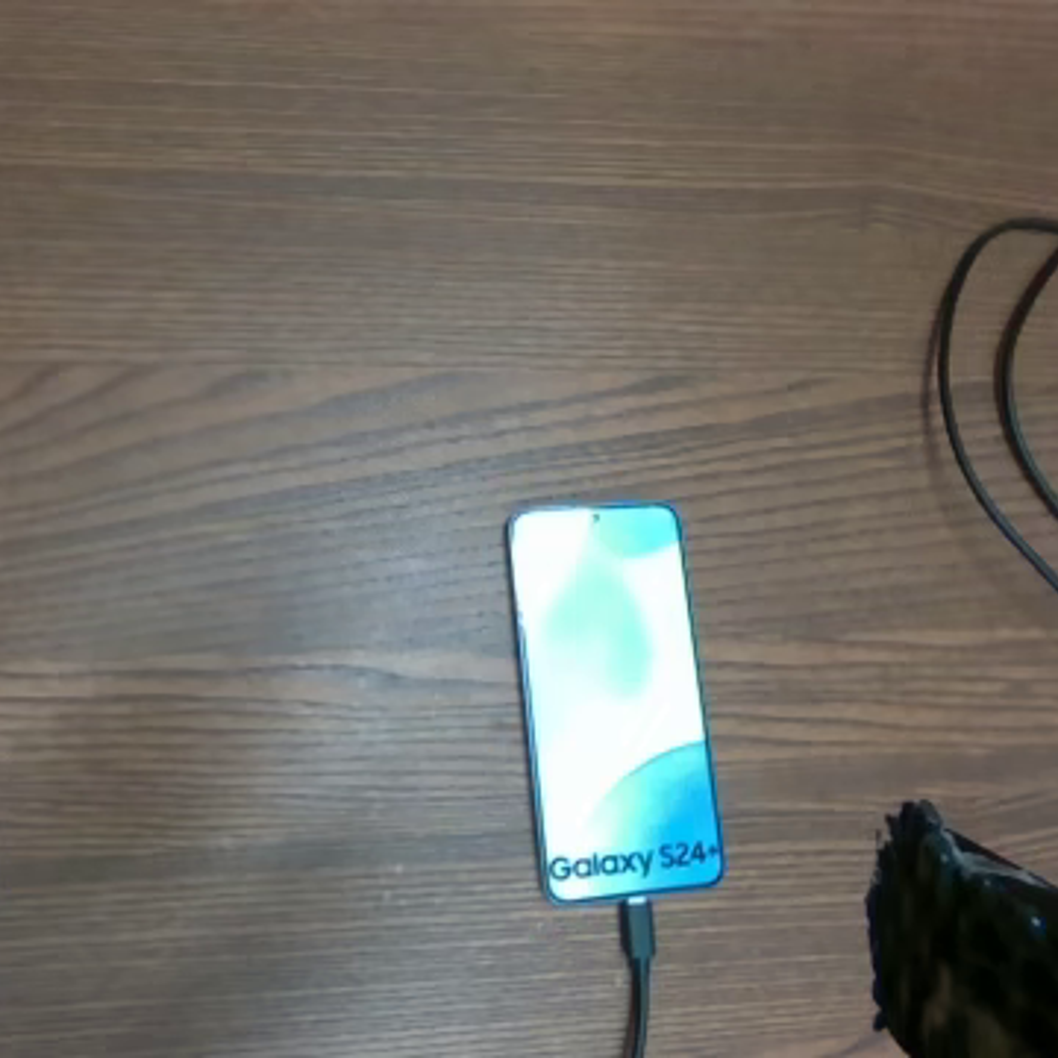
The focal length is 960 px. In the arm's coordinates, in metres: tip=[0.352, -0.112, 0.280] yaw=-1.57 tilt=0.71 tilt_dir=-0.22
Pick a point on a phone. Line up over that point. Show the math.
Phone: pixel (627, 818)
Spot straight below the gripper: (297, 782)
Gap right in the image ≈ 0.131 m
Gap up in the image ≈ -0.013 m
Image right, in the arm's axes = (cos(yaw), sin(yaw)) = (cos(-1.57), sin(-1.57)) = (0.001, -1.000)
Image up, in the arm's axes = (-sin(yaw), cos(yaw)) = (1.000, 0.001)
Move = gap right * image right + gap up * image up = 0.131 * (0.001, -1.000) + (-0.013) * (1.000, 0.001) = (-0.013, -0.131) m
Target = tip + move = (0.352, -0.112) + (-0.013, -0.131) = (0.339, -0.243) m
Distance to move = sqrt((-0.013)^2 + (-0.131)^2) = 0.132 m
Lined up to begin with (within 0.02 m)? 0.132 >= 0.02, so no
